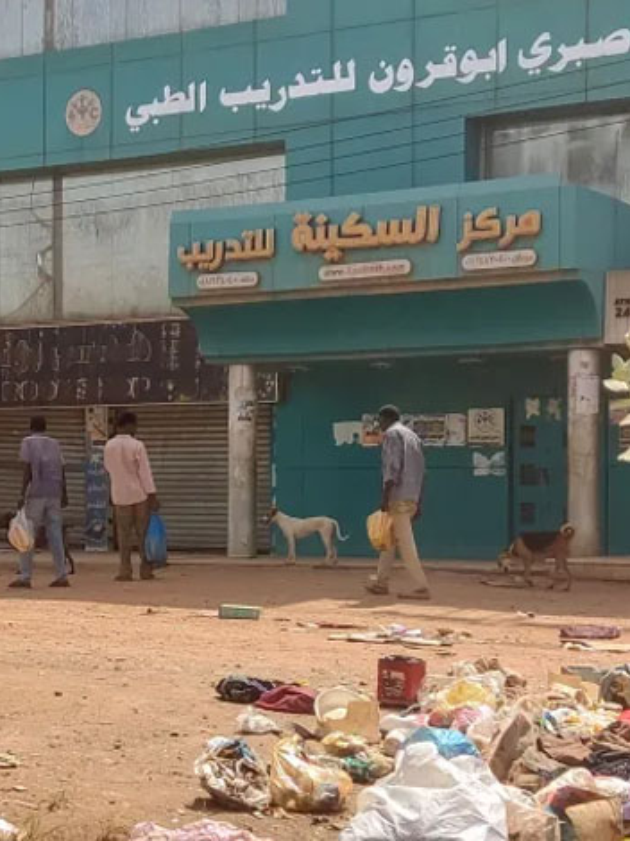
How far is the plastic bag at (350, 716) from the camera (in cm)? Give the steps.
Endpoints: (313, 713), (379, 713)
Real size ~ 29.6 cm
Size in pixels = 379 - 313 = 66 px
Focal length ~ 1470 px
Depth = focal length * real size / size in pixels = 1470 * 29.6 / 66 = 659.3 cm
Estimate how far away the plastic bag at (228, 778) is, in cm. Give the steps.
Endpoints: (194, 774), (267, 774)
Real size ~ 28.5 cm
Size in pixels = 267 - 194 = 73 px
Depth = focal length * real size / size in pixels = 1470 * 28.5 / 73 = 573.9 cm
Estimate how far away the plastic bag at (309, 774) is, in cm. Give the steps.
Endpoints: (268, 780), (352, 780)
Real size ~ 32.3 cm
Size in pixels = 352 - 268 = 84 px
Depth = focal length * real size / size in pixels = 1470 * 32.3 / 84 = 565.2 cm
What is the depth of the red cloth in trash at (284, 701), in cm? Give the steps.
Endpoints: (253, 704), (314, 711)
Real size ~ 30.7 cm
Size in pixels = sqrt((314 - 253)**2 + (711 - 704)**2) = 61 px
Depth = focal length * real size / size in pixels = 1470 * 30.7 / 61 = 739.8 cm
